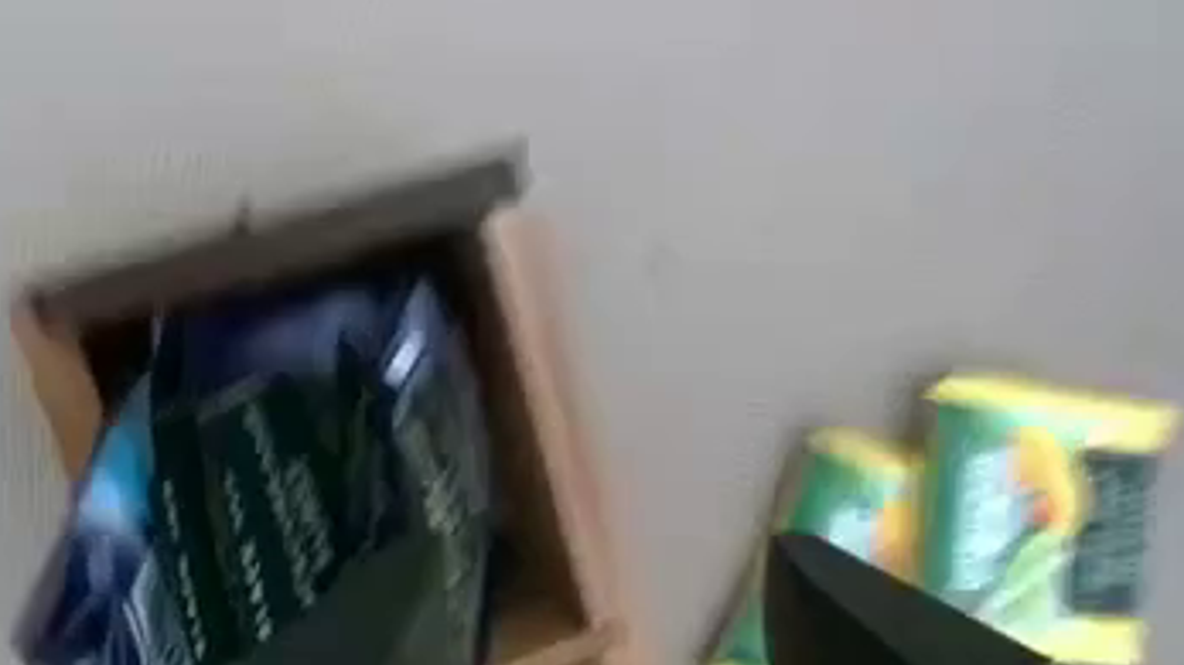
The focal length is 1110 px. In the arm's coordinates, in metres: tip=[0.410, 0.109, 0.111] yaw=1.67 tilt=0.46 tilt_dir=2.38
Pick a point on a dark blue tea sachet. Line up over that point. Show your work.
Dark blue tea sachet: at (267, 503)
Spot straight below the gripper: (432, 501)
Offset right in the image ≈ -0.025 m
Offset up in the image ≈ 0.001 m
Image right, in the arm's axes = (cos(yaw), sin(yaw)) = (cos(1.67), sin(1.67)) = (-0.099, 0.995)
Image up, in the arm's axes = (-sin(yaw), cos(yaw)) = (-0.995, -0.099)
Move = offset right × image right + offset up × image up = -0.025 × (-0.099, 0.995) + 0.001 × (-0.995, -0.099) = (0.001, -0.025) m
Goal = tip + move = (0.410, 0.109) + (0.001, -0.025) = (0.411, 0.084) m
Distance to move = √(0.001² + (-0.025)²) = 0.025 m
Lined up before the move (within 0.02 m)? 0.025 ≥ 0.02, so no
